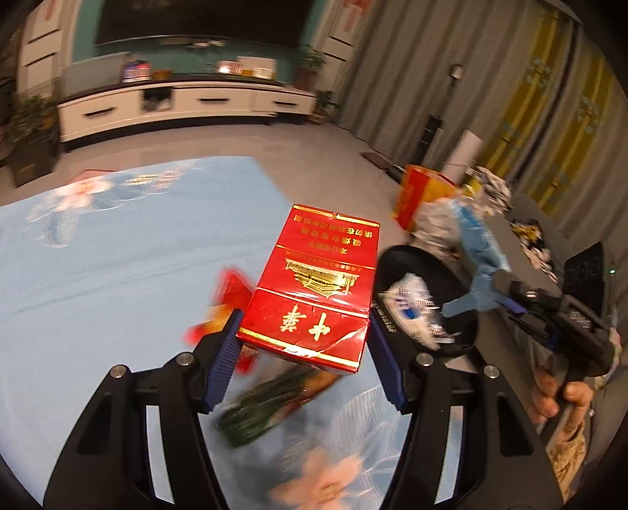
<question>Point to the blue floral mat.</question>
<answer>118,267</answer>
<question>As seen in the photo, which lies farther from the camera: pixel 298,220 or the red cigarette carton?</question>
<answer>Pixel 298,220.</answer>
